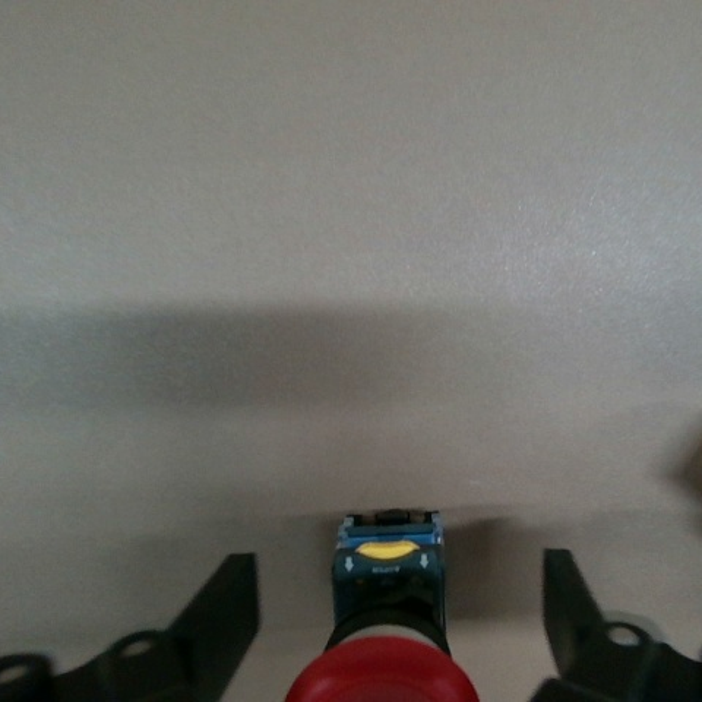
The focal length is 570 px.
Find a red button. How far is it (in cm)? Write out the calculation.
Location: (376, 669)
Edges: (304, 669), (461, 669)
Size in the image = 461 - 304 = 157 px
True size ≈ 3.1 cm
Distance = focal length · true size / size in the image = 570 · 3.1 / 157 = 11.3 cm
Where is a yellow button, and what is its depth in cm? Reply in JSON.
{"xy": [376, 549], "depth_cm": 15.0}
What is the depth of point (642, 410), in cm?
18.8
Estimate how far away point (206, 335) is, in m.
0.18
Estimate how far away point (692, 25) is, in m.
0.18
